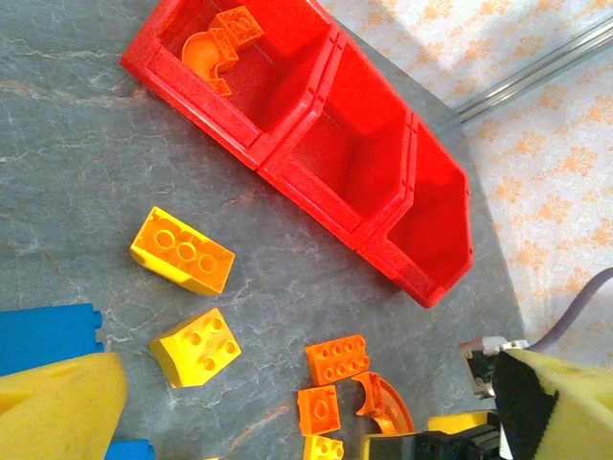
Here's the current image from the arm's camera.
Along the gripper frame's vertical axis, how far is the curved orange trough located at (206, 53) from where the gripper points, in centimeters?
6.9 up
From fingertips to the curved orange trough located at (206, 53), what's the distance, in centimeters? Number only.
30.8
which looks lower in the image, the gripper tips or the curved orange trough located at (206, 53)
the gripper tips
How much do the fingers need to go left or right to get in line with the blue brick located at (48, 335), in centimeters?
11.8 to the left
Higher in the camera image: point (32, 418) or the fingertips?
the fingertips
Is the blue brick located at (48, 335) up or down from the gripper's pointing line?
down
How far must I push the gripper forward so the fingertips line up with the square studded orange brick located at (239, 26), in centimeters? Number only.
33.2
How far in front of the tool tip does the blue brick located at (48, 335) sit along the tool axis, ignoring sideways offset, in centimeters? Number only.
6.2
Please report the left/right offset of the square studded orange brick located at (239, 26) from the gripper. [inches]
2.5 to the left
